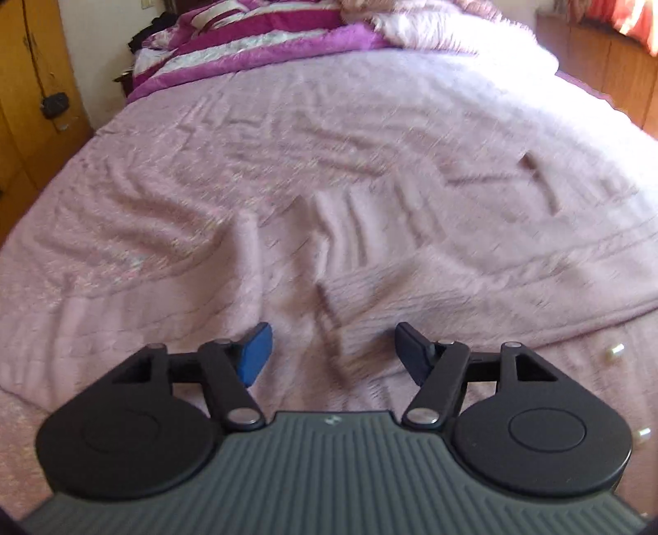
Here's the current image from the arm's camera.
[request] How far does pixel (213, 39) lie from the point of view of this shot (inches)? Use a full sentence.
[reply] The z-distance from the camera to pixel (213, 39) is 46.3 in.
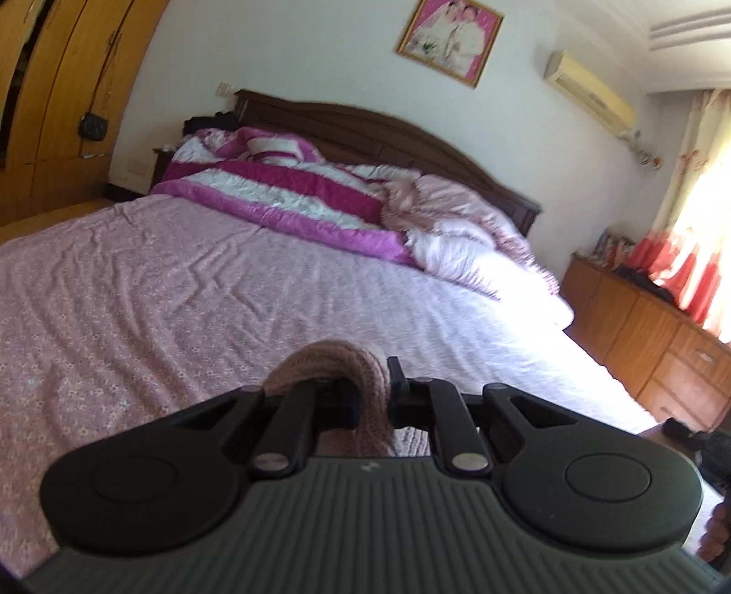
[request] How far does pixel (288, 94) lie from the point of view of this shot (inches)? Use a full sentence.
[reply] The z-distance from the camera to pixel (288, 94) is 75.9 in.
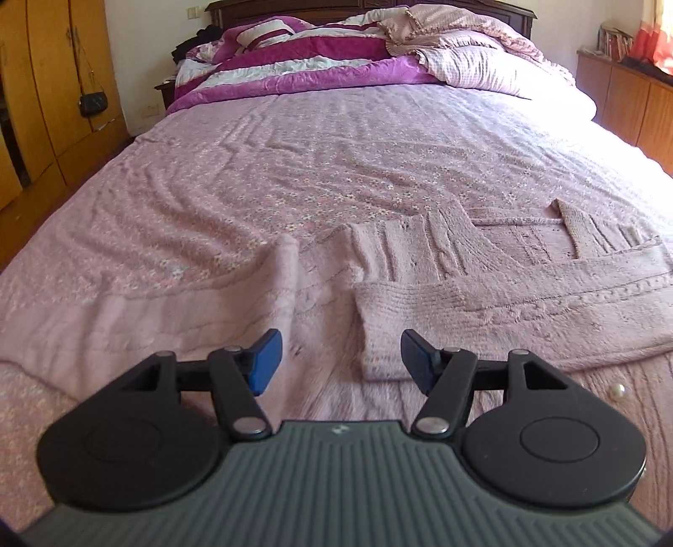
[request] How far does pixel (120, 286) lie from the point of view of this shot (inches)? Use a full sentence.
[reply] The z-distance from the camera to pixel (120, 286) is 10.2 in.
